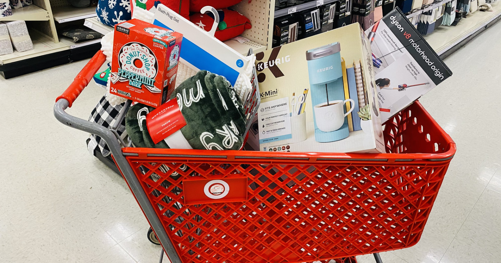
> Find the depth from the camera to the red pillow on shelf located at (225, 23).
Estimated at 8.1 feet.
